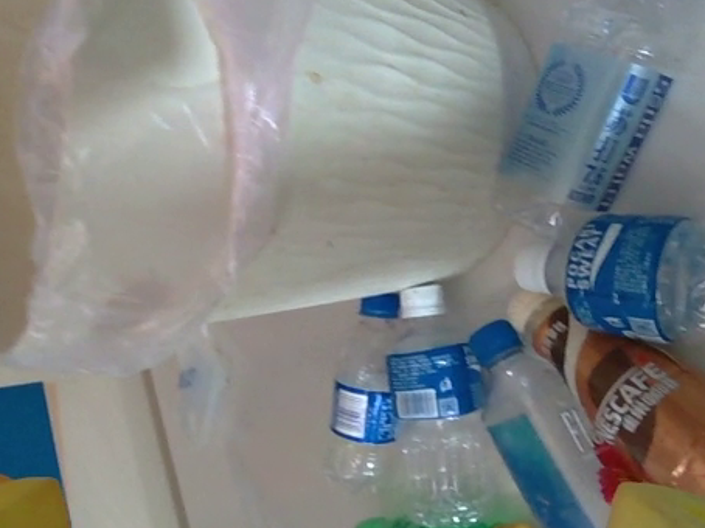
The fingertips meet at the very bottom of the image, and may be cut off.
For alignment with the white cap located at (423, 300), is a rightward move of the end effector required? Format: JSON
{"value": true}
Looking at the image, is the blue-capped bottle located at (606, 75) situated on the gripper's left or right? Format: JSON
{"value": "right"}
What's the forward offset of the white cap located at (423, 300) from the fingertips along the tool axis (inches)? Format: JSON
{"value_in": 12.0}
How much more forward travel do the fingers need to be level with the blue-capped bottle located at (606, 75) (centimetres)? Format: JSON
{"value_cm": 24.8}
